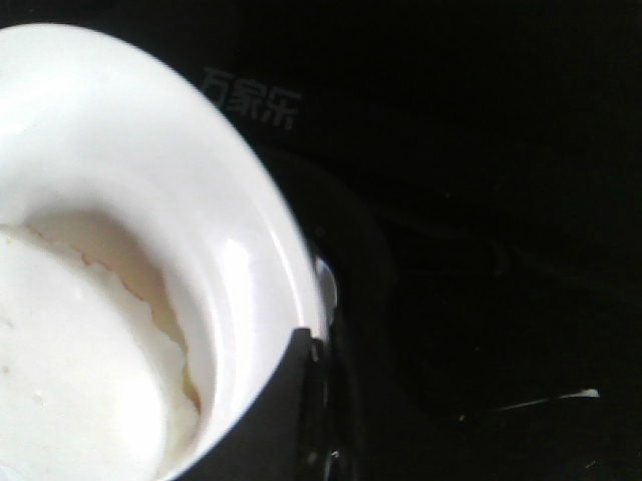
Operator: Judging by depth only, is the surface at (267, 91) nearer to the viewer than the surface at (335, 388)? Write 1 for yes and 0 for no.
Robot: 0
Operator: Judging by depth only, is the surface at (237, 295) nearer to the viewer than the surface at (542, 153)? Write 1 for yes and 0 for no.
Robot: 1
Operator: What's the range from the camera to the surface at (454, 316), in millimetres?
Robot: 176 millimetres
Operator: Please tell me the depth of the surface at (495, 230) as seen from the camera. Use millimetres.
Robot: 175 millimetres
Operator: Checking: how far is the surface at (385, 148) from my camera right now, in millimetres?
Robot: 185 millimetres
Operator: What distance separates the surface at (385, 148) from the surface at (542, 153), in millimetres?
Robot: 54 millimetres
